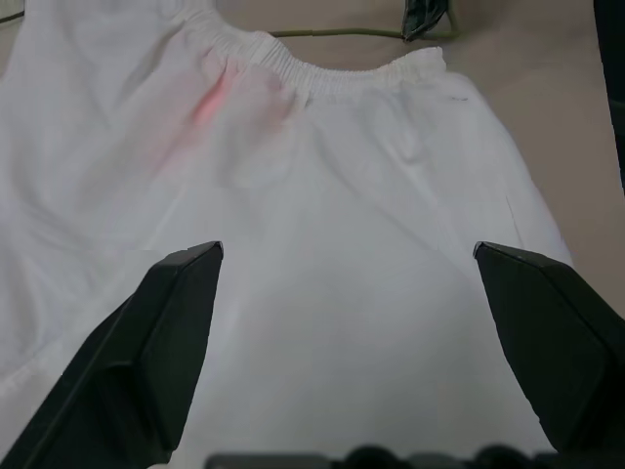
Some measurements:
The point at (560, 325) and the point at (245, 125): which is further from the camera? The point at (245, 125)
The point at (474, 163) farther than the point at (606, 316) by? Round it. ~0.14 metres
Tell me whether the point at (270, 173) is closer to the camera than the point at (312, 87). Yes
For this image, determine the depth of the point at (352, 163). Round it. ~0.22 metres
